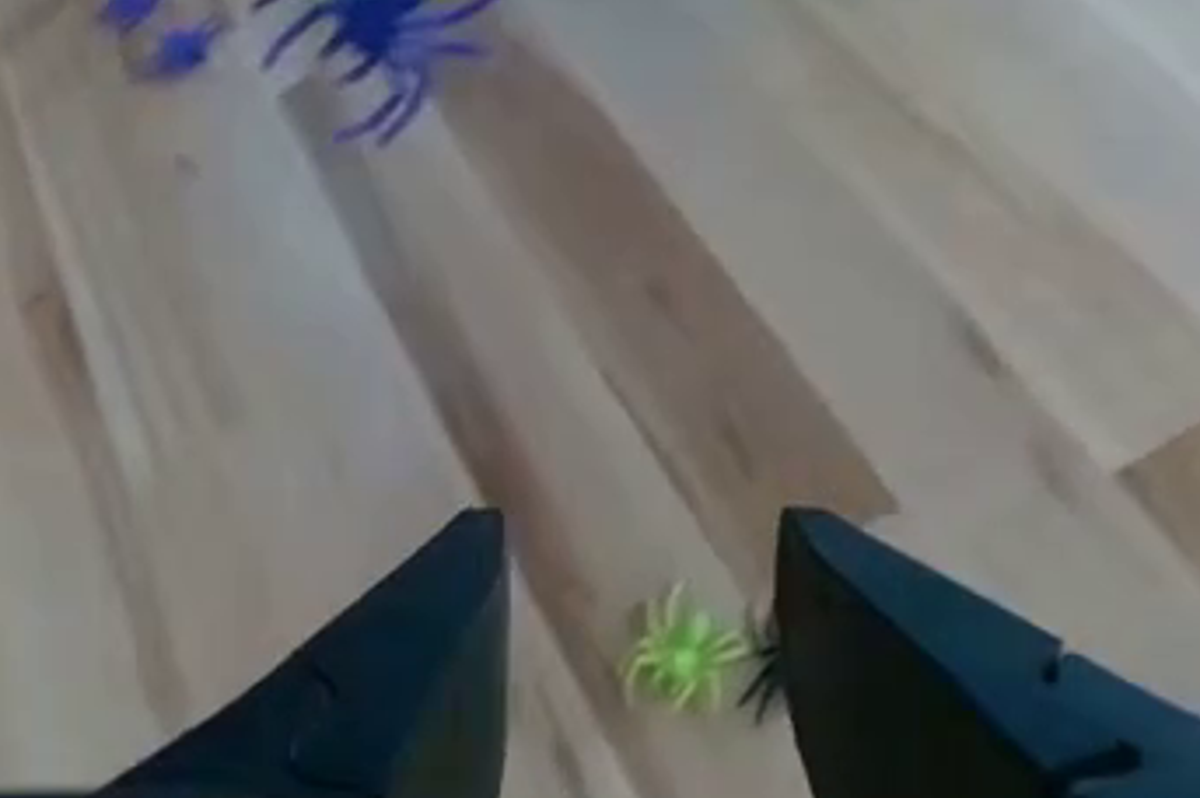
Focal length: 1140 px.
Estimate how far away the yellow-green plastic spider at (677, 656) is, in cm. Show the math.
True span: about 2.2 cm
Edges: (642, 632), (723, 687)
Span in the image = sqrt((723 - 642)^2 + (687 - 632)^2) = 98 px
Depth = focal length * true span / span in the image = 1140 * 2.2 / 98 = 25.6 cm
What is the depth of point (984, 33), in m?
0.333
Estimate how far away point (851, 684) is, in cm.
8.5
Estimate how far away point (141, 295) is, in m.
0.356
